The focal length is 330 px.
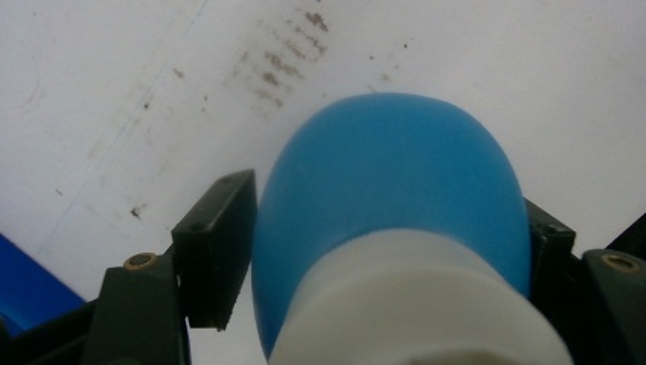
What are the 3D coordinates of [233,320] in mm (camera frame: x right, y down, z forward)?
(-66, 102, 244)

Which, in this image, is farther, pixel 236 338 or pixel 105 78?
pixel 236 338

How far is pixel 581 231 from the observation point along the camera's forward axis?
21.6cm

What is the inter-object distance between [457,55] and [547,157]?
8.7 cm

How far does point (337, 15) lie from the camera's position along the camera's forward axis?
20.1cm

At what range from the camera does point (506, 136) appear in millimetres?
207

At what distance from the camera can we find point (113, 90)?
0.716 feet

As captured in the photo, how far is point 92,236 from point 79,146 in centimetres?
6.5

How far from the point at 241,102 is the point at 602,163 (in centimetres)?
23.3

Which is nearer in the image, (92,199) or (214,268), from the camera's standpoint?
(214,268)

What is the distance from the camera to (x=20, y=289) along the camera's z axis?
0.223 metres

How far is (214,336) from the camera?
248 mm

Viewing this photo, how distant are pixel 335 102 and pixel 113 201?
171mm

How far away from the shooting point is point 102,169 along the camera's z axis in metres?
0.229

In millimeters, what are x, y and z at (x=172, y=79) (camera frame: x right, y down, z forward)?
(-98, -67, 214)

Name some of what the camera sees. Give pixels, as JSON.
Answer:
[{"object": "blue bottle", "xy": [389, 206]}]

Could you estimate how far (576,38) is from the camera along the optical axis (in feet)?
0.637

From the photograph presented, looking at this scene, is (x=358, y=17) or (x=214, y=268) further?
(x=358, y=17)
